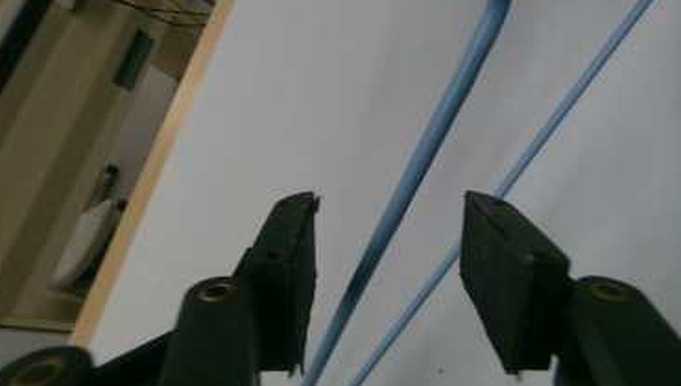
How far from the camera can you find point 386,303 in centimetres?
21.8

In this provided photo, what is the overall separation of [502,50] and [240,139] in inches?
8.99

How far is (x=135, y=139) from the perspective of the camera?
76.43 inches

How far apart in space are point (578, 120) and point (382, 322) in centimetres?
14.2

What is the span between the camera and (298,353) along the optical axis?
82mm

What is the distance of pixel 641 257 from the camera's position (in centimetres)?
15.8

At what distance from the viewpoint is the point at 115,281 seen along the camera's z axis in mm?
434

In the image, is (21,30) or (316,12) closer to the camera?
(316,12)

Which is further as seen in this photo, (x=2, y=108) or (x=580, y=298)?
(x=2, y=108)

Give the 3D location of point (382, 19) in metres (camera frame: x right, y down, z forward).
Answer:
(0.033, -0.133, 0.308)

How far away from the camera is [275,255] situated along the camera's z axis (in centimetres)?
7.8

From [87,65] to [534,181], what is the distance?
145.8 centimetres

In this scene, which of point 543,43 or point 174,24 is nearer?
point 543,43

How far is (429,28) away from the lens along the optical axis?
0.28 meters

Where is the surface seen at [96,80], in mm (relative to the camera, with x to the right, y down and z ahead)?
(-779, -360, 1298)

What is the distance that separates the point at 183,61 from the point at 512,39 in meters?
1.82

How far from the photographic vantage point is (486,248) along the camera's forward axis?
0.09 metres

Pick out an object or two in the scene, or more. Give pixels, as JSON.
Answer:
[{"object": "blue wire hanger", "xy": [419, 178]}]
